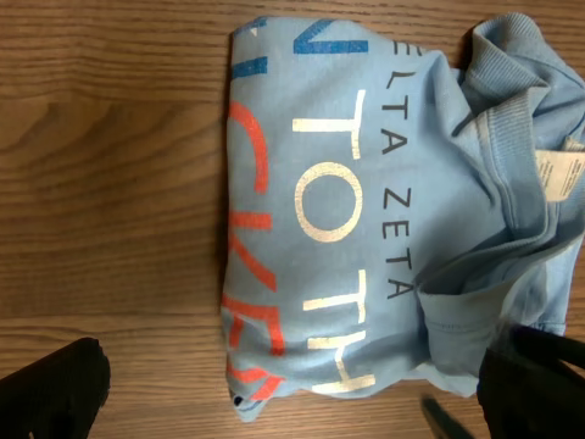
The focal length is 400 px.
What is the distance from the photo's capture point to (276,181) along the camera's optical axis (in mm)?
191

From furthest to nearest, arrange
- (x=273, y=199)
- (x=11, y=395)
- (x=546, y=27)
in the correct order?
1. (x=546, y=27)
2. (x=273, y=199)
3. (x=11, y=395)

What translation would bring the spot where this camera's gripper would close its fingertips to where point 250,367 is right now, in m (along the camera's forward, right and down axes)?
(0.107, -0.021, 0.042)

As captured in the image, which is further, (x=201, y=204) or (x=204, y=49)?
(x=201, y=204)

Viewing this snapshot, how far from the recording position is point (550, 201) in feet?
0.677

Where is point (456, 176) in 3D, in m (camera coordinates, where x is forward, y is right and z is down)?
(0.211, 0.088, -0.023)

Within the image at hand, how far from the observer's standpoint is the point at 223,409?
26.6cm

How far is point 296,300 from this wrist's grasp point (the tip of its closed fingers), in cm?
10.2

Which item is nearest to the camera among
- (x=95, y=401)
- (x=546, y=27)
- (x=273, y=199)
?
(x=95, y=401)

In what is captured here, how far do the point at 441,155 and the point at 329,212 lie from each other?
68 mm

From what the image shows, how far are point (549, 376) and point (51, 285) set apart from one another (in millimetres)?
241

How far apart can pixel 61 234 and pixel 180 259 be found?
0.216 ft

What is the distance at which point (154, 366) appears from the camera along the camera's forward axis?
0.250 metres

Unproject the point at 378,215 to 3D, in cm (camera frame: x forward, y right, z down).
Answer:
(20.5, 4.4, -0.2)

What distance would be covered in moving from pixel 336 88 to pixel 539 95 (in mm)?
103

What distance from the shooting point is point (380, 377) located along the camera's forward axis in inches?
8.30

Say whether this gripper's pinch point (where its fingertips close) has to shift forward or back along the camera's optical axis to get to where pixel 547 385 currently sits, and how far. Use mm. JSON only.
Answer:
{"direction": "back", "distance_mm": 23}

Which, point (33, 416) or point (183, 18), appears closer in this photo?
point (33, 416)

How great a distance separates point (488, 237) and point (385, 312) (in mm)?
70

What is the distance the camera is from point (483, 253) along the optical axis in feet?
0.690

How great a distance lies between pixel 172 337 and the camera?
24.6 centimetres

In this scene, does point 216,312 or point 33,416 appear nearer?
point 33,416

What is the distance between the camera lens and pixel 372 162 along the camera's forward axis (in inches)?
7.87

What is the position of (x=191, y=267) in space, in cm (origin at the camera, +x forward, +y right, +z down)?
(23.5, -6.0, 2.8)

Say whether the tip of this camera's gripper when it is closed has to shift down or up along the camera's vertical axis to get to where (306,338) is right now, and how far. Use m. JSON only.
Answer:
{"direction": "down", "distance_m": 0.026}

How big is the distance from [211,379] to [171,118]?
0.544 ft

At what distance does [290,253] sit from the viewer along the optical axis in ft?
0.641
